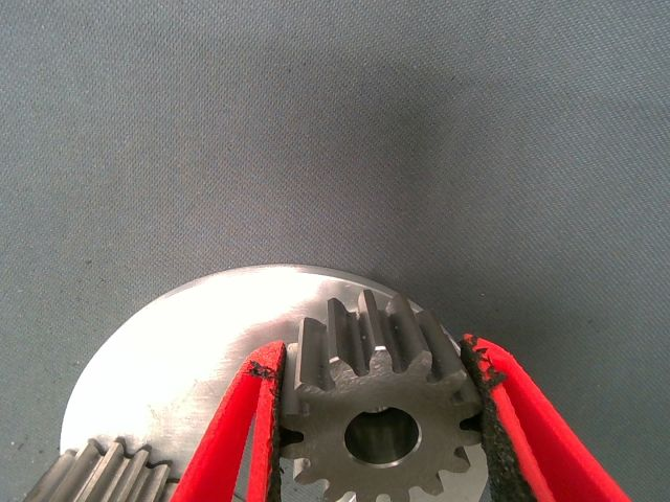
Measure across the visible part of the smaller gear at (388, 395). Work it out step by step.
True size ≈ 3.9 cm
Edges: (283, 395), (477, 395)
Size in the image = 477 - 283 = 194 px
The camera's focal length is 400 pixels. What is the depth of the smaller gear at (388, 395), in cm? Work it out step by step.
Depth = focal length * true size / size in the image = 400 * 3.9 / 194 = 8.0 cm
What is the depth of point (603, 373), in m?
0.137
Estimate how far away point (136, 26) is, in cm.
10.0
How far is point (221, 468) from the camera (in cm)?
6.5
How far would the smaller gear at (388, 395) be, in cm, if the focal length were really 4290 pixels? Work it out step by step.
Depth = focal length * true size / size in the image = 4290 * 3.9 / 194 = 86.2 cm
